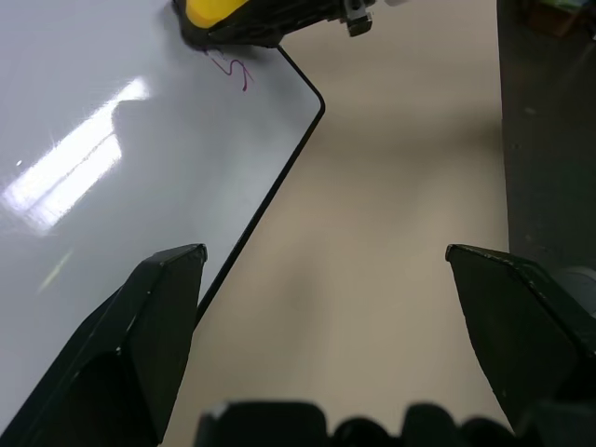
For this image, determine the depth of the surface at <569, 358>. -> Roughly 2.4 inches from the viewpoint.
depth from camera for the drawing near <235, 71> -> It's 8.4 inches away.
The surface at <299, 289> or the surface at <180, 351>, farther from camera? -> The surface at <299, 289> is more distant.
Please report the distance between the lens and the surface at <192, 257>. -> 3.6 inches.
